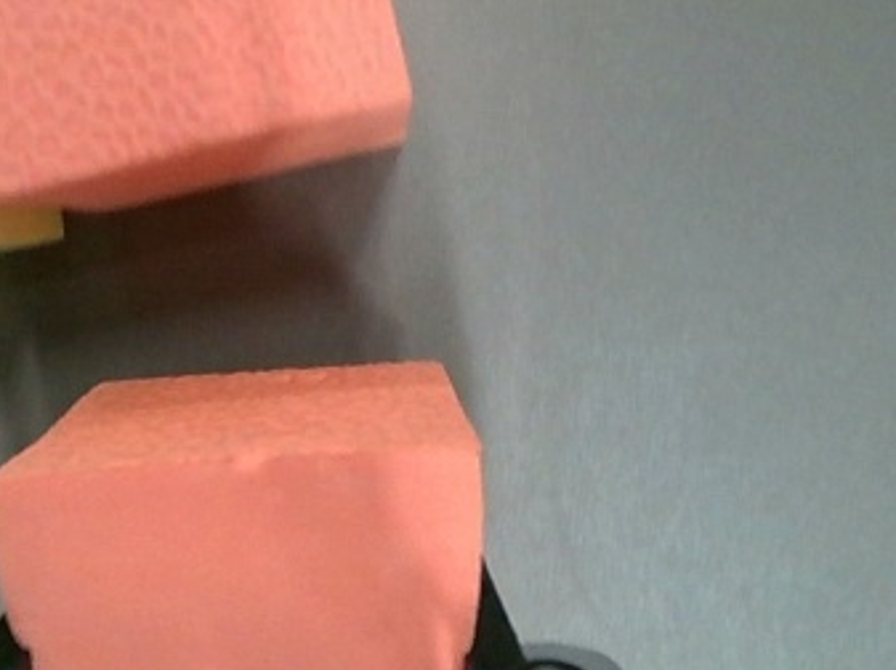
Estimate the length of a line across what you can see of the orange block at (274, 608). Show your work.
True span ≈ 5.5 cm
Edge pixels: (11, 619), (473, 601)
Span in the image = √((473 − 11)² + (619 − 601)²) = 462 px
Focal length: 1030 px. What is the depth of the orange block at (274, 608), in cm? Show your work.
Depth = focal length × true span / span in the image = 1030 × 5.5 / 462 = 12.3 cm
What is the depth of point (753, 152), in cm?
19.5
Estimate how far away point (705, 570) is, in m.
0.194
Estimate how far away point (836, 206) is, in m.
0.195
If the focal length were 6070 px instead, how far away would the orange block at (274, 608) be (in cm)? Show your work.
Depth = focal length × true span / span in the image = 6070 × 5.5 / 462 = 72.3 cm
